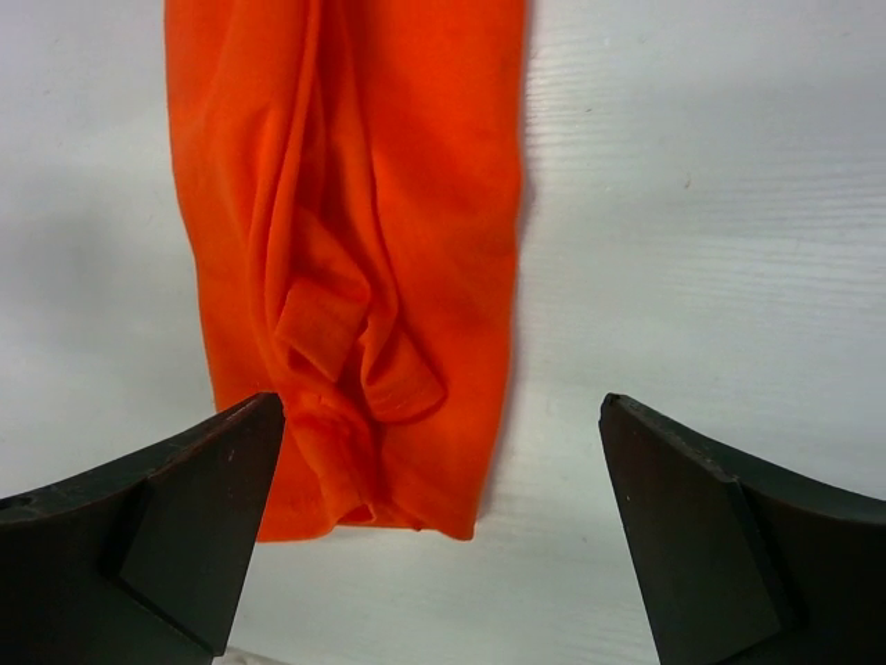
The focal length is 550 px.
gap fingertips the cloth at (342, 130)	4.2 inches
